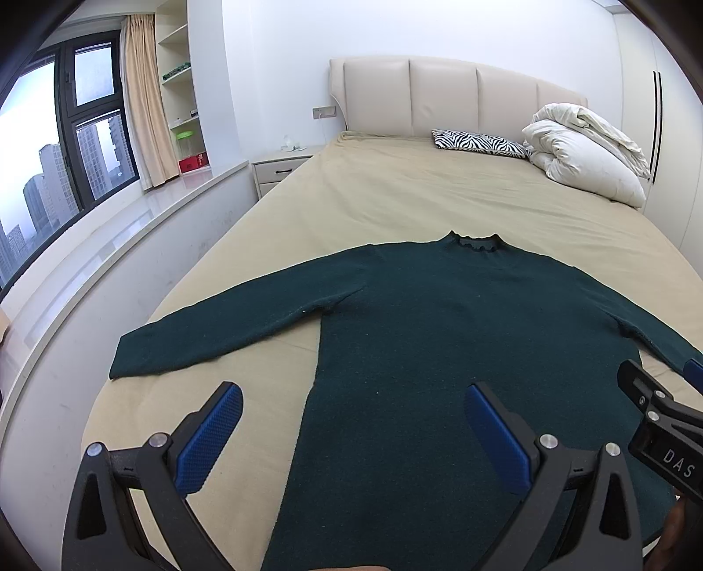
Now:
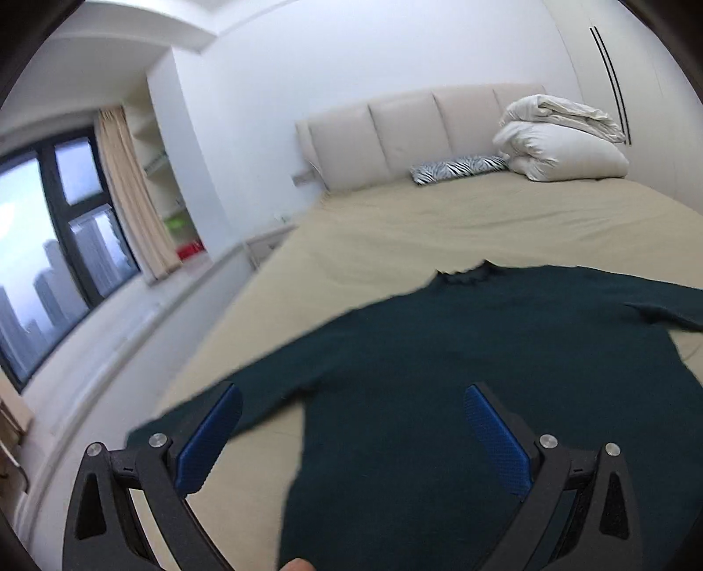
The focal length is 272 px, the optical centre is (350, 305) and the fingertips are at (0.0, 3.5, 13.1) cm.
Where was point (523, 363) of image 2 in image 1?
[517, 330]
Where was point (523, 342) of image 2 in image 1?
[519, 314]
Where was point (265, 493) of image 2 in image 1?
[278, 404]
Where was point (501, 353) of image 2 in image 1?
[500, 317]
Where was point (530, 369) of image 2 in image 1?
[522, 337]
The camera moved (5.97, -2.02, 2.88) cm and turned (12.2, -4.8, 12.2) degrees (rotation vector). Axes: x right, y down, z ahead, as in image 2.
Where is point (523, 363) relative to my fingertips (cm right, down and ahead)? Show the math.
Match in image 1: (517, 330)
Lens distortion: noticeable, but triangulation still works here
Corrected for the turn = (517, 330) rotated by (-12.2, 4.8, -12.2) degrees = (564, 351)
Parallax in x = 564 - 523 = 41 px
Pixels from centre = 564 - 350 = 214 px
Depth = (focal length * move right - pixels from centre * move ahead) / parallax = (272 * 5.97 - 214 * 2.88) / 41 = (1623.84 - 616.32) / 41 = 1007.52 / 41 = 24.6 cm
Right of the camera: about 18.8 cm
Down from the camera: about 6.3 cm
Offset = (right, down, depth) - fingertips = (18.8, 6.3, 24.6) - (0.0, 3.5, 13.1) = (18.8, 2.8, 11.5) cm
If I closed now, would that point be between the fingertips? no
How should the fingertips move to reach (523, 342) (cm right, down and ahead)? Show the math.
Match in image 1: (519, 314)
Lens distortion: noticeable, but triangulation still works here
Corrected for the turn = (519, 314) rotated by (-12.2, 4.8, -12.2) degrees = (560, 333)
Parallax in x = 560 - 523 = 37 px
Pixels from centre = 560 - 350 = 210 px
Depth = (focal length * move right - pixels from centre * move ahead) / parallax = (272 * 5.97 - 210 * 2.88) / 37 = (1623.84 - 604.8) / 37 = 1019.04 / 37 = 27.5 cm
Right of the camera: about 20.7 cm
Down from the camera: about 4.4 cm
Offset = (right, down, depth) - fingertips = (20.7, 4.4, 27.5) - (0.0, 3.5, 13.1) = (20.7, 0.9, 14.4) cm
If I closed now, would that point be between the fingertips? no
